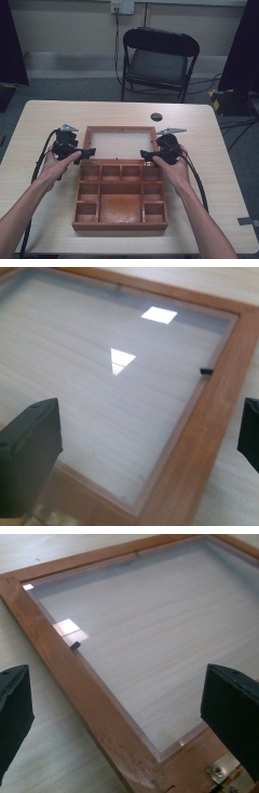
Behind point 150,778, at a greater camera distance, sits point 46,570, by 10.5cm.
Between point 139,775 and point 224,660, the one lying at greater depth is point 224,660.
The photo places point 127,740 at a depth of 9.7cm.
